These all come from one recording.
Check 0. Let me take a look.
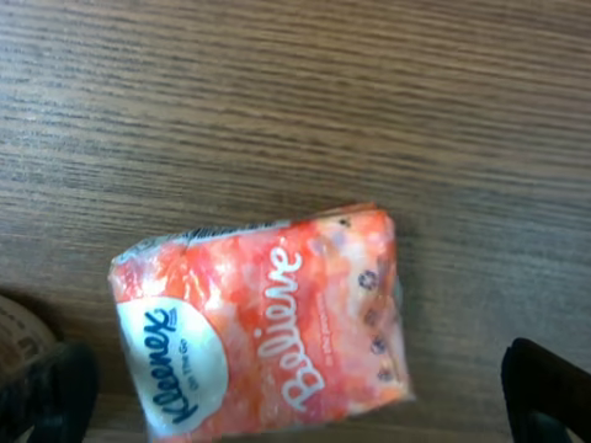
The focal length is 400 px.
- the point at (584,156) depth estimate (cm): 12.9
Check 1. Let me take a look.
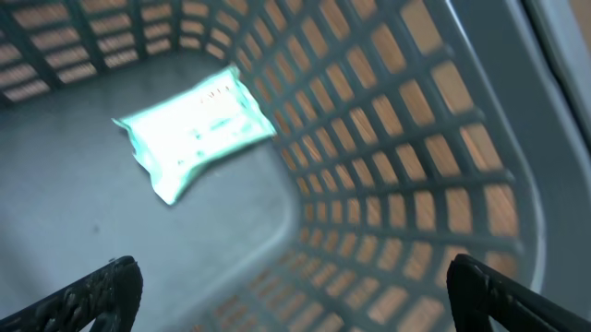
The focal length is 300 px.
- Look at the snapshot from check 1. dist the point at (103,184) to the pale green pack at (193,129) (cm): 9.3
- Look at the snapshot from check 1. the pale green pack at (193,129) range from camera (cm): 28.2
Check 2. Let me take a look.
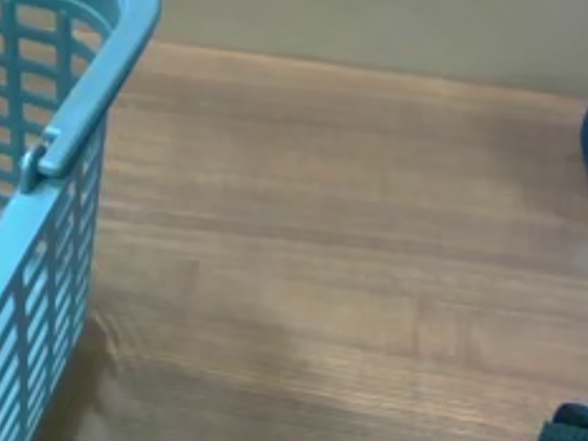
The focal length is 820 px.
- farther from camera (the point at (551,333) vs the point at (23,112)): point at (551,333)
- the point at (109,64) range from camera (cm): 34.0
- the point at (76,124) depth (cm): 31.0
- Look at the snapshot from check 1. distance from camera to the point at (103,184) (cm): 26.7
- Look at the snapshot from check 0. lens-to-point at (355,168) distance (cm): 12.7
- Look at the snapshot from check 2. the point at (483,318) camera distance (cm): 64.1
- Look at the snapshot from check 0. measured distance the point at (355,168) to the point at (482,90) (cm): 4.8
